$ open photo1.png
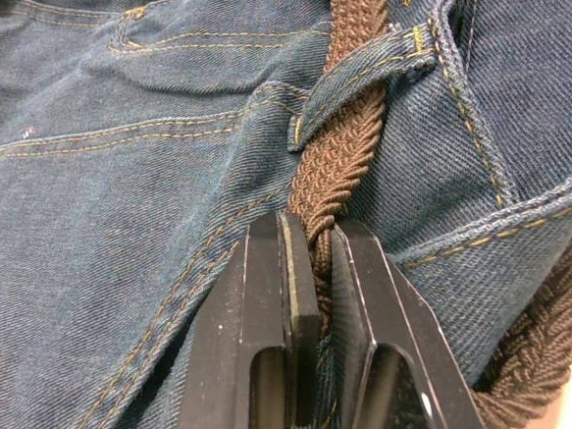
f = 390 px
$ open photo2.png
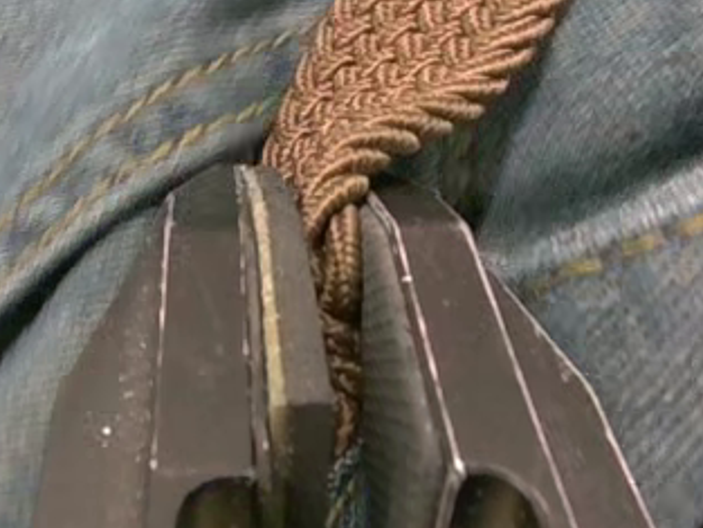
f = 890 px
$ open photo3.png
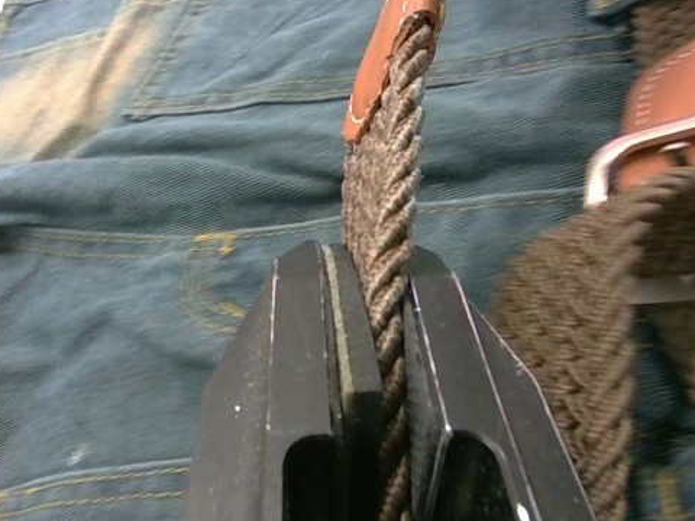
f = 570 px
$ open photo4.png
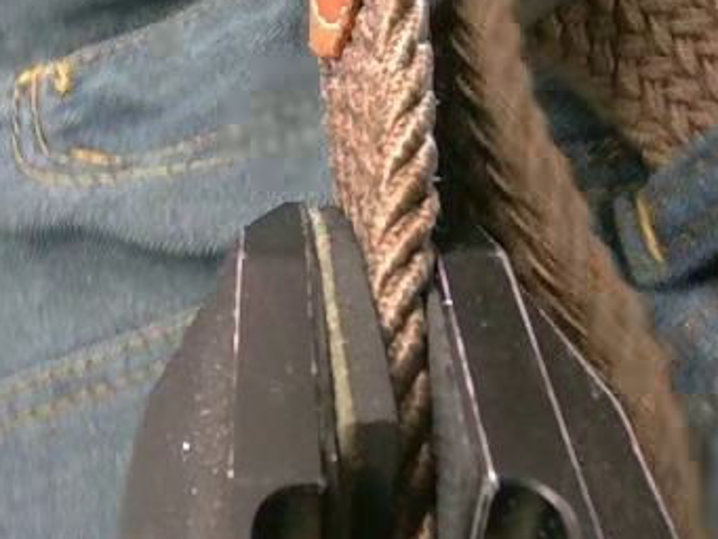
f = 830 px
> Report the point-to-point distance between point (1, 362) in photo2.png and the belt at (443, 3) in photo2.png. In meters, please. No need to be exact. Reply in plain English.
Straight-line distance, point (1, 362) in photo2.png to the belt at (443, 3) in photo2.png: 0.07 metres.
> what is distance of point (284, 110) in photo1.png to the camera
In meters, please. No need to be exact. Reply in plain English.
Judging by eye, point (284, 110) in photo1.png is 0.12 metres from the camera.
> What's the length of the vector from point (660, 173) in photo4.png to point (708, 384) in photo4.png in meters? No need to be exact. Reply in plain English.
distance from point (660, 173) in photo4.png to point (708, 384) in photo4.png is roughly 0.03 metres
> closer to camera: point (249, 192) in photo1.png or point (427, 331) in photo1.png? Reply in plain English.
Comparing point (249, 192) in photo1.png with point (427, 331) in photo1.png, the nearer to the camera is point (427, 331) in photo1.png.
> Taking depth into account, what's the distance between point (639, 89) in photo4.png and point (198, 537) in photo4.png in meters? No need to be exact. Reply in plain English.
A straight line from point (639, 89) in photo4.png to point (198, 537) in photo4.png would be 0.08 metres long.
